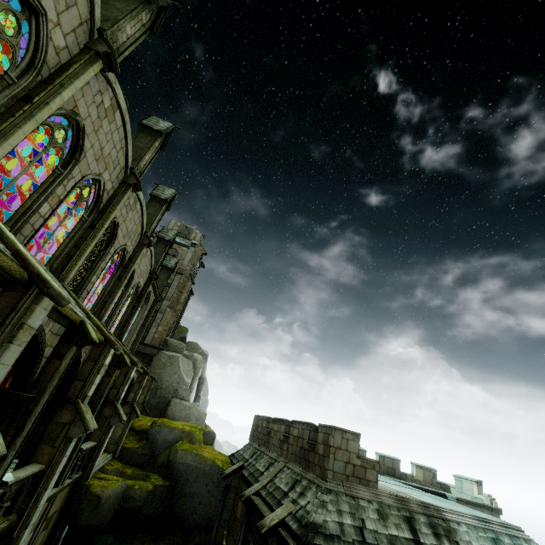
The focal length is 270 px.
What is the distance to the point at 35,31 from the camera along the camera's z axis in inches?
281

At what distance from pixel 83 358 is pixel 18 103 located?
318 inches

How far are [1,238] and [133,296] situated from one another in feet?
60.7

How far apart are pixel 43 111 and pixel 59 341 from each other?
6370mm

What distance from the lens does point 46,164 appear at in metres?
23.8

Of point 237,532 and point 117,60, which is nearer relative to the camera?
point 117,60

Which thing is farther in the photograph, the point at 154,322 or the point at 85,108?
the point at 154,322

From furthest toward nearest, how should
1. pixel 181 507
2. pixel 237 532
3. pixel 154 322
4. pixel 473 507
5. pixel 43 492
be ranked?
pixel 154 322 > pixel 473 507 > pixel 181 507 > pixel 237 532 > pixel 43 492

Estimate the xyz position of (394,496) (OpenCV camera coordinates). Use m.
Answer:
(4.86, 8.92, 10.83)

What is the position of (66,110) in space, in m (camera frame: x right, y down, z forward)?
(-6.61, -5.21, 8.76)

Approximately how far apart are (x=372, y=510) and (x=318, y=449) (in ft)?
8.79

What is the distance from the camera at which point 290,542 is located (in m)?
8.79

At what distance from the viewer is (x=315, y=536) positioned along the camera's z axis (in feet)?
28.3

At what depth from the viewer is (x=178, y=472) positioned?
749 inches

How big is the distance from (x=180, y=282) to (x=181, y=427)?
695 inches

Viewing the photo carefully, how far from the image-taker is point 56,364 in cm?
759

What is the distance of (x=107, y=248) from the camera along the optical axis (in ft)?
49.2

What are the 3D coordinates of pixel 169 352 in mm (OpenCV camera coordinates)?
(-11225, 8730, 29562)

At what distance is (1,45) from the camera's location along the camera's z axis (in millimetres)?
7742

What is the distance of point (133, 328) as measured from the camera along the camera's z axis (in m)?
26.4

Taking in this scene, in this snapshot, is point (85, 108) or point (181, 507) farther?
point (181, 507)

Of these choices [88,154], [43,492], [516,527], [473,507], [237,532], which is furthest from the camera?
[473,507]

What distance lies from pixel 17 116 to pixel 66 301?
5093 millimetres
